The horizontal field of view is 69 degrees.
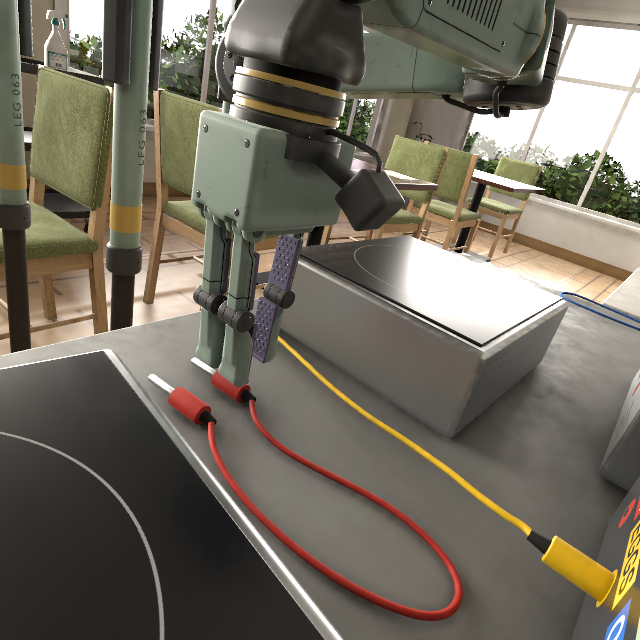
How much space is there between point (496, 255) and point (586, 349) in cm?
445.1

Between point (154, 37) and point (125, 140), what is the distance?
0.14 metres

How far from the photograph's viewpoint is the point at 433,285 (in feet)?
1.44

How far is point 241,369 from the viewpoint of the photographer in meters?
0.31

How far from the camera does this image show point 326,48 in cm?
23.0

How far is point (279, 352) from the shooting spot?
430 millimetres

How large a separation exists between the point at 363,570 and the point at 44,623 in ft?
0.55

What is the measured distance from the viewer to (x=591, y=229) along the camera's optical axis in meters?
5.11

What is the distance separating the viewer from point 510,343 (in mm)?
371

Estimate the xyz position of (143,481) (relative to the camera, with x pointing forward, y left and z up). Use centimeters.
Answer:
(16.3, 6.2, -5.7)

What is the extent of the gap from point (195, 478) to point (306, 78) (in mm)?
197

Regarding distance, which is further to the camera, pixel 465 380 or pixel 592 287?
pixel 592 287

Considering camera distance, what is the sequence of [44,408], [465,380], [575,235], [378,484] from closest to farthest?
1. [44,408]
2. [378,484]
3. [465,380]
4. [575,235]

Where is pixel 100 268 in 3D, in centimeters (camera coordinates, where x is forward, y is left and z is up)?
(149.6, 71.1, 16.7)

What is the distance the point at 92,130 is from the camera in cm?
134.6

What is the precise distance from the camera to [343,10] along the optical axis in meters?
0.23

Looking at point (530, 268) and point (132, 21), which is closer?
point (132, 21)

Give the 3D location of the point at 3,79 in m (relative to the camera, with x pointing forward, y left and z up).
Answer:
(0.688, 0.472, 0.359)

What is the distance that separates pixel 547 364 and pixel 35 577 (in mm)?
540

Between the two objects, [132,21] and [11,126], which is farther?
[11,126]

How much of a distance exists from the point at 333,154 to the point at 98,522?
0.21 meters

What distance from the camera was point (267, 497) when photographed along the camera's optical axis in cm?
27.5

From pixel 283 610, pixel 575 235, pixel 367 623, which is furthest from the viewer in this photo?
pixel 575 235
